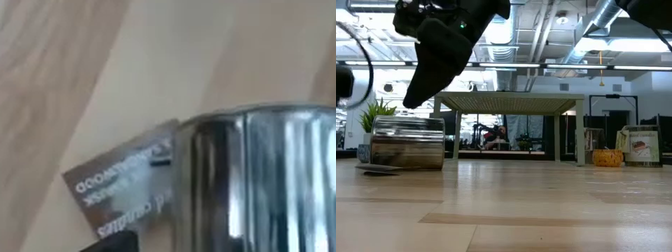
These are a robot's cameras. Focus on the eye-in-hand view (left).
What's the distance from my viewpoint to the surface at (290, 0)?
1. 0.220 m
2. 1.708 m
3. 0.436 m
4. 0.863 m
1. 0.220 m
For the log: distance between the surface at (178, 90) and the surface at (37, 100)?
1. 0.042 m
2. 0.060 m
2. 0.060 m
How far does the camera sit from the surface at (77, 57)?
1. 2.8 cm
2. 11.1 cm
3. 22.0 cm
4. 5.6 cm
3. 22.0 cm
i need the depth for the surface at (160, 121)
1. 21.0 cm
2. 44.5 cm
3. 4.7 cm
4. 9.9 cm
1. 21.0 cm
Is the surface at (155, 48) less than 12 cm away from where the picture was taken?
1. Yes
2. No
2. No
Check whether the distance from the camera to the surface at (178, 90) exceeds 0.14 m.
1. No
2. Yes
2. Yes
